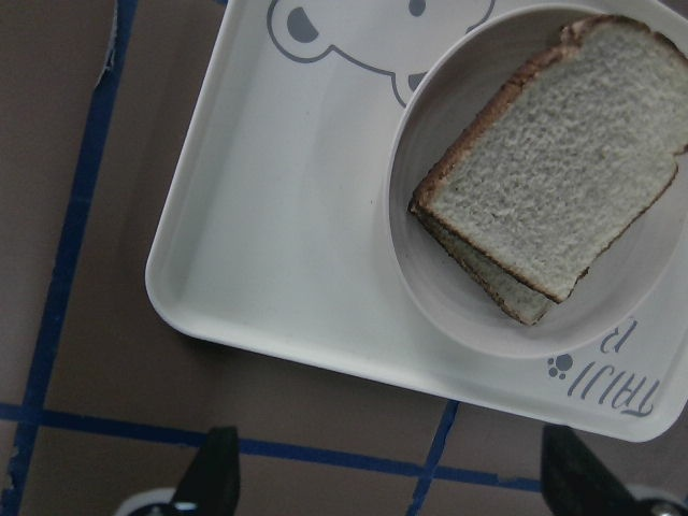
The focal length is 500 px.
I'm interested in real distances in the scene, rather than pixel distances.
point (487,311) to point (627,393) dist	14.2 cm.
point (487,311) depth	31.5 cm.
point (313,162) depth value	26.8 cm.
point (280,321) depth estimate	28.2 cm.
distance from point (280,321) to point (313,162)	9.1 cm.
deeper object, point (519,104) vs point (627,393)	Point (627,393).
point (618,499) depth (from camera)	11.0 cm.
